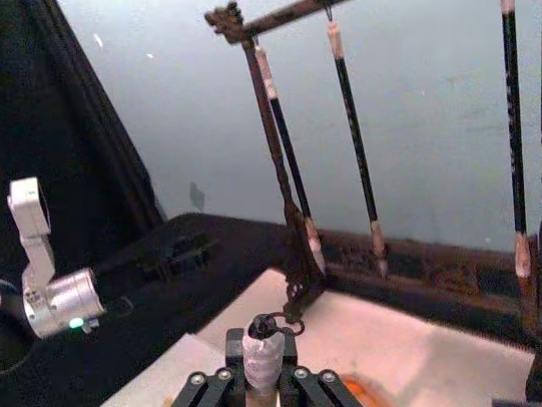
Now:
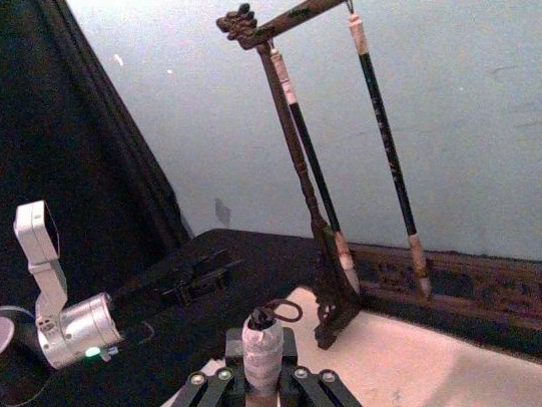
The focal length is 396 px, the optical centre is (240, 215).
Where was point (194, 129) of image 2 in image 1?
[173, 114]
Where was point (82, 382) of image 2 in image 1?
[59, 355]
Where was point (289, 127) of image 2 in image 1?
[268, 120]
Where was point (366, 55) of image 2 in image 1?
[341, 60]
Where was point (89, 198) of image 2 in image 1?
[64, 178]
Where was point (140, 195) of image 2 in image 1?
[115, 177]
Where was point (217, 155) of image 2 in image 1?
[195, 141]
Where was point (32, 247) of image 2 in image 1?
[25, 221]
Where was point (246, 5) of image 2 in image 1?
[234, 3]
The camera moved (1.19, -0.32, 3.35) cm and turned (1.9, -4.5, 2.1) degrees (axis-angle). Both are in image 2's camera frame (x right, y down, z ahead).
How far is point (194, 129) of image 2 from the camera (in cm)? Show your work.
Match in image 1: (173, 114)
Lens distortion: small
Without the rotation = (173, 114) rotated by (-1.9, 4.5, -2.1) degrees = (202, 131)
Parallax in x = 202 − 194 = 8 px, too small to triangulate
Depth ≈ 83.2 cm
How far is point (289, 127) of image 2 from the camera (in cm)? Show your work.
Match in image 1: (268, 120)
Lens distortion: small
Without the rotation = (268, 120) rotated by (-1.9, 4.5, -2.1) degrees = (296, 132)
Parallax in x = 296 − 289 = 7 px, too small to triangulate
Depth ≈ 39.1 cm
